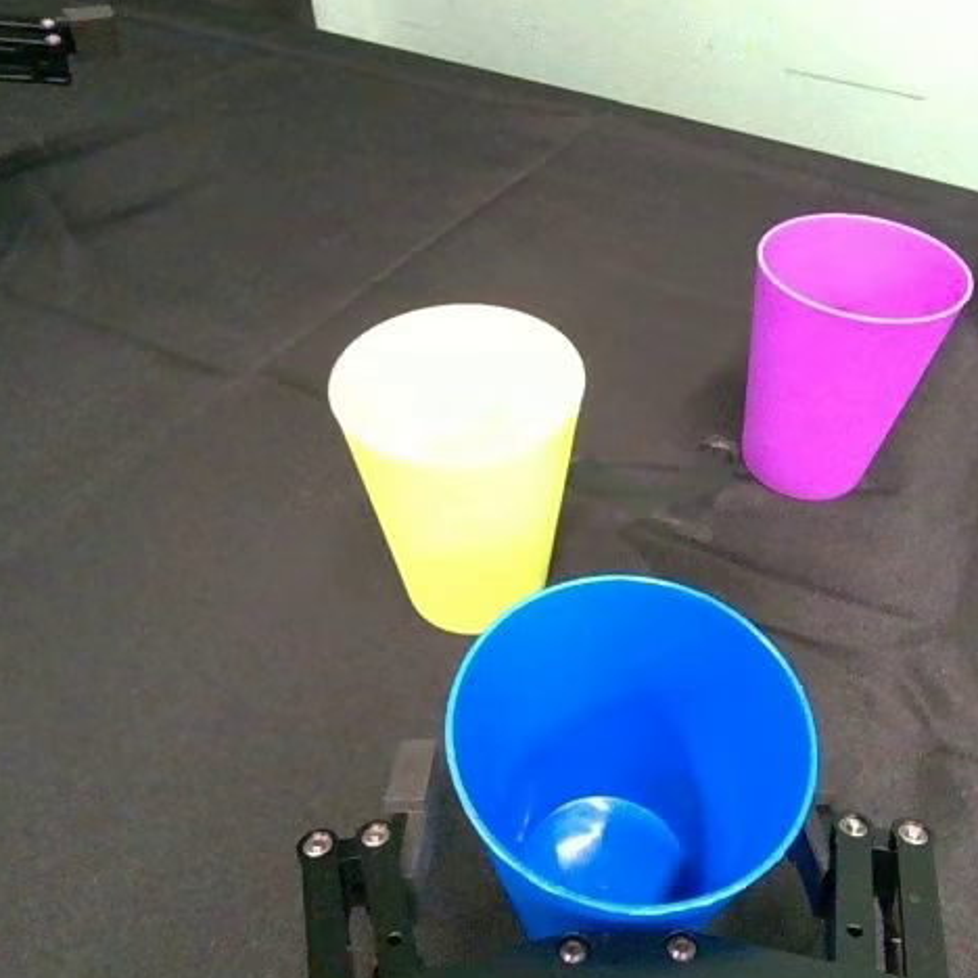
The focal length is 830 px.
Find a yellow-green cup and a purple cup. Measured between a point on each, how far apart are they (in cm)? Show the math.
Yellow-green cup: at (462, 464), depth ≈ 18.5 cm
Purple cup: at (849, 352), depth ≈ 23.6 cm
Offset in the image plane ≈ 11.1 cm
Depth offset = 23.6 - 18.5 = 5.1 cm
Total distance = sqrt(offset in the image plane^2 + depth offset^2) = sqrt(11.1^2 + 5.1^2) = 12.2 cm
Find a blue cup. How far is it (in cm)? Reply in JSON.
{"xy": [627, 757], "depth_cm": 18.7}
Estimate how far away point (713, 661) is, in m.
0.166
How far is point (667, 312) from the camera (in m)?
0.374
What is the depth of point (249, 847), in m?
0.206
